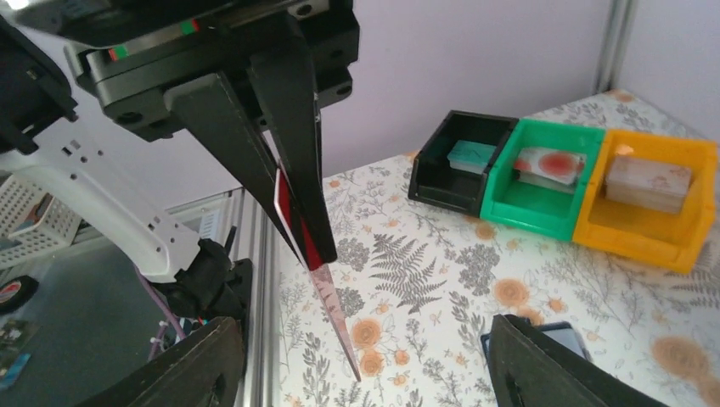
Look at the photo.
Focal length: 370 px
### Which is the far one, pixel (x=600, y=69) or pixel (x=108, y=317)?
Pixel (x=600, y=69)

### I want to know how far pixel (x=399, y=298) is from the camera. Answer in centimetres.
50.3 cm

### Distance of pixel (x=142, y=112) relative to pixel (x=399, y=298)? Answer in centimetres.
42.8 cm

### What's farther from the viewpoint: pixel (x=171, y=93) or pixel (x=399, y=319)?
Pixel (x=399, y=319)

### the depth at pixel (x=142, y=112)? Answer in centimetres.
12.8 cm

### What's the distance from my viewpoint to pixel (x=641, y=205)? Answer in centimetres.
50.2 cm

